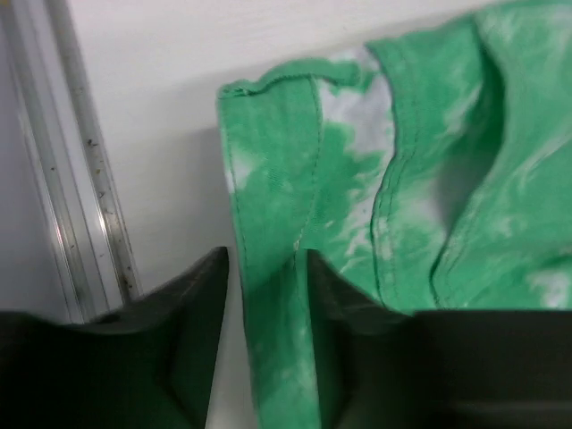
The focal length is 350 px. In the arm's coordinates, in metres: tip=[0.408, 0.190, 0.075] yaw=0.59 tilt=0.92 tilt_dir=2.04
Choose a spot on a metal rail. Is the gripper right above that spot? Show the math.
Metal rail: at (85, 179)
Spot straight below the gripper: (266, 257)
Offset right in the picture ≈ -0.099 m
Offset up in the picture ≈ 0.040 m
Picture right, in the arm's axes = (cos(yaw), sin(yaw)) = (cos(0.59), sin(0.59)) = (0.831, 0.556)
Picture up, in the arm's axes = (-sin(yaw), cos(yaw)) = (-0.556, 0.831)
Move = offset right × picture right + offset up × picture up = -0.099 × (0.831, 0.556) + 0.040 × (-0.556, 0.831) = (-0.105, -0.022) m
New position = tip + move = (0.408, 0.190) + (-0.105, -0.022) = (0.303, 0.168) m
Length of the move = √((-0.105)² + (-0.022)²) = 0.107 m
Lined up (within 0.02 m)? 0.107 ≥ 0.02, so no
